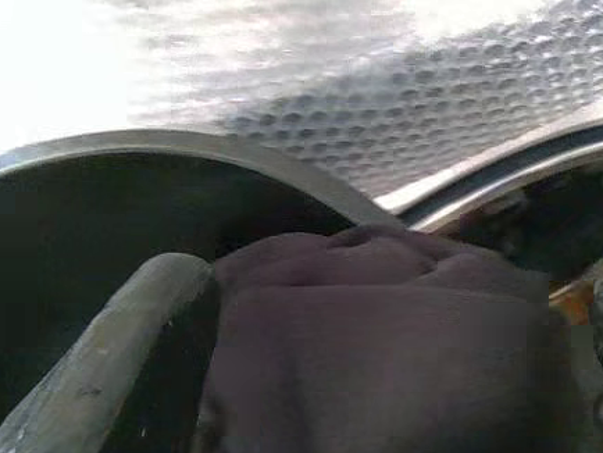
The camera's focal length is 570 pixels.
**Question:** How far is the point at 366,336 from me, looking through this camera? No need to be exact. Reply in plain English.
**Answer:** The point at 366,336 has a depth from the camera of 110 mm.

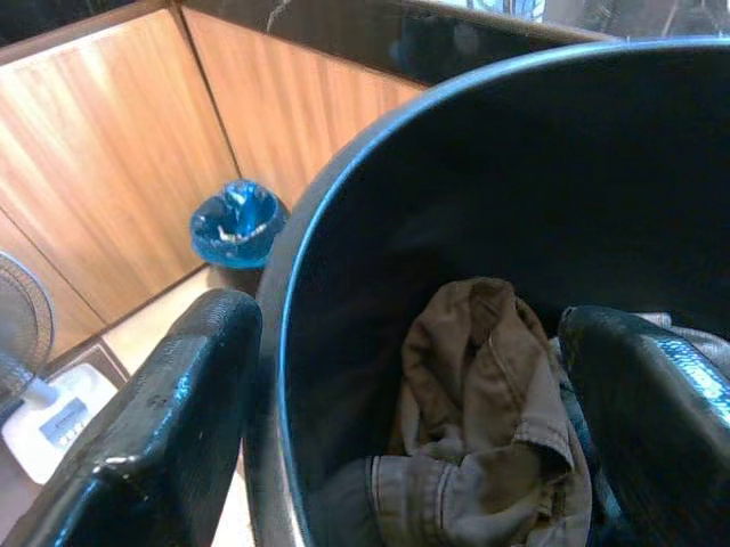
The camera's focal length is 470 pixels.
**Question:** How far is the point at 602,75 from me, looking through this camera? No need to be exact. Reply in plain English.
**Answer:** The point at 602,75 has a depth from the camera of 185 mm.

